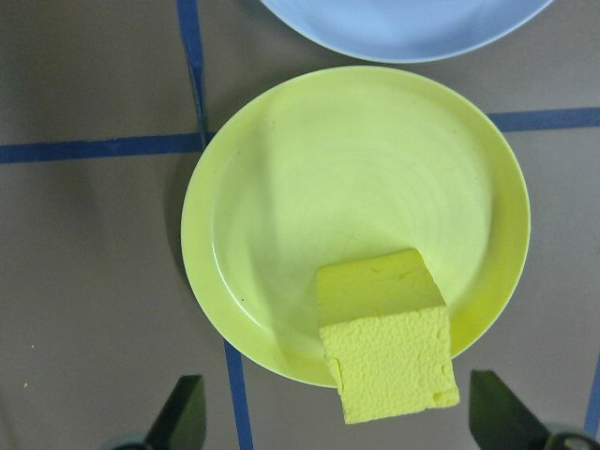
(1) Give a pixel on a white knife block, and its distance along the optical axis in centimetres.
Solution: I don't see any white knife block in this image.
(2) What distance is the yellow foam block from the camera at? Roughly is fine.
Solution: That's 20 centimeters.
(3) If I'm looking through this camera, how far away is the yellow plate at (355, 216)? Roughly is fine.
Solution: About 25 centimeters.
